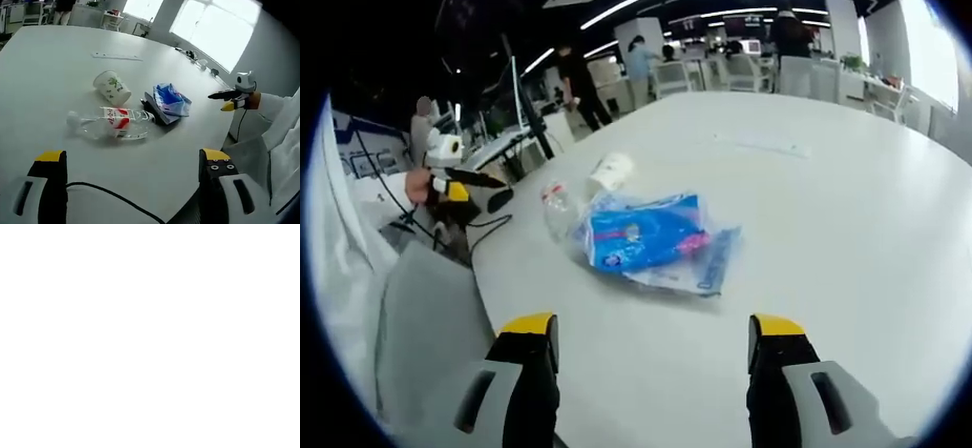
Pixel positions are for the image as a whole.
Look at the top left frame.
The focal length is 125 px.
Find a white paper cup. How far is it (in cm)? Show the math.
Location: (112, 87)
Edge pixels: (104, 96), (121, 79)
Apparent span = sqrt((121 - 104)^2 + (96 - 79)^2) = 24 px
Actual span: about 5.8 cm
Distance = focal length * actual span / apparent span = 125 * 5.8 / 24 = 30.2 cm
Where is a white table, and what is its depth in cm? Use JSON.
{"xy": [28, 81], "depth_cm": 25.7}
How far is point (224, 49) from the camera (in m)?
1.81
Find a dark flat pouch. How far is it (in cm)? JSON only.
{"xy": [164, 116], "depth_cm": 30.1}
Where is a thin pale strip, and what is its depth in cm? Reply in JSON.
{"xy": [115, 56], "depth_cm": 57.5}
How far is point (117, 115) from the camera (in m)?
0.22
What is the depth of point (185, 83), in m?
0.66
